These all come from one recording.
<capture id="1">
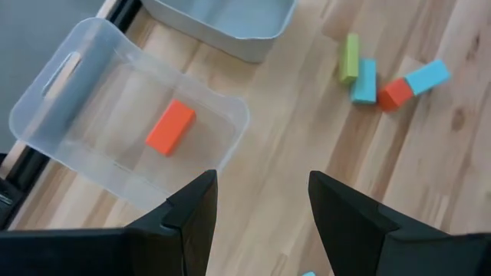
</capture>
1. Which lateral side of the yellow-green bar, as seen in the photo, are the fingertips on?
Left.
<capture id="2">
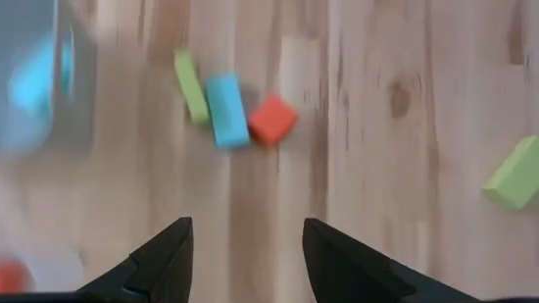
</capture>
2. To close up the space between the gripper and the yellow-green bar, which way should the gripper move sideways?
Left.
